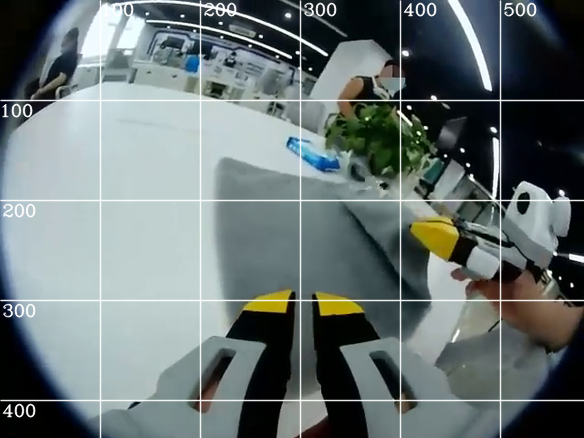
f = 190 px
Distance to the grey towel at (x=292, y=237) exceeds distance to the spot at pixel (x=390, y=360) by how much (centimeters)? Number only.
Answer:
20.5
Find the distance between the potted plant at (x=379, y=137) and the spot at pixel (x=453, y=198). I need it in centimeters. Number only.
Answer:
606.8
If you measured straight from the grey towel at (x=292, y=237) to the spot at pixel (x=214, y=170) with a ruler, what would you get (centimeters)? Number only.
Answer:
17.1
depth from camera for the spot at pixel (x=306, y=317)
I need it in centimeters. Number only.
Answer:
16.4
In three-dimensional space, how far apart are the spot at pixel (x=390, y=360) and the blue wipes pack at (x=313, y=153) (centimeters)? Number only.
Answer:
54.5
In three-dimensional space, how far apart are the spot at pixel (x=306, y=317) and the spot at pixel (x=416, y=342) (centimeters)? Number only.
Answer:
17.7
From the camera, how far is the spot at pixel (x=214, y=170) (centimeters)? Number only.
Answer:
29.3
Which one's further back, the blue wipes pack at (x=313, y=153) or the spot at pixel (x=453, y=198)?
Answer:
spot at pixel (x=453, y=198)
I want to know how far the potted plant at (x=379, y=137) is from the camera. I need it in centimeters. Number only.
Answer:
53.8
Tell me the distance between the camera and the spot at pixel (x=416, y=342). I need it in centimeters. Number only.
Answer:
18.6
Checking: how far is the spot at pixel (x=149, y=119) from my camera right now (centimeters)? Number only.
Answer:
33.1
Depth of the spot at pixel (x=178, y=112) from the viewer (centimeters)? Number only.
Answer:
44.3
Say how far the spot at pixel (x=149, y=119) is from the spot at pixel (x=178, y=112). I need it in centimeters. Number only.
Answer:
13.0
